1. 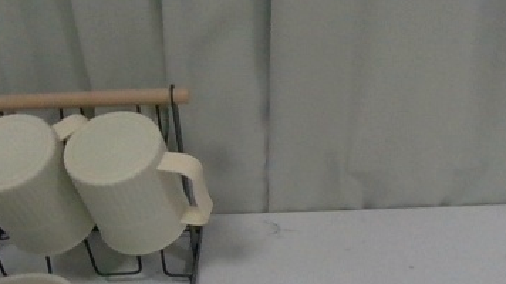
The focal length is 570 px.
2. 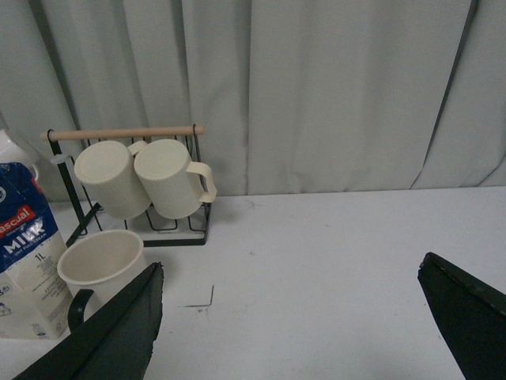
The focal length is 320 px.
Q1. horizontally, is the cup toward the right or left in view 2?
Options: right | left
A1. left

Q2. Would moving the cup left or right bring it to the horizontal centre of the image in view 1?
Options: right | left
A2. right

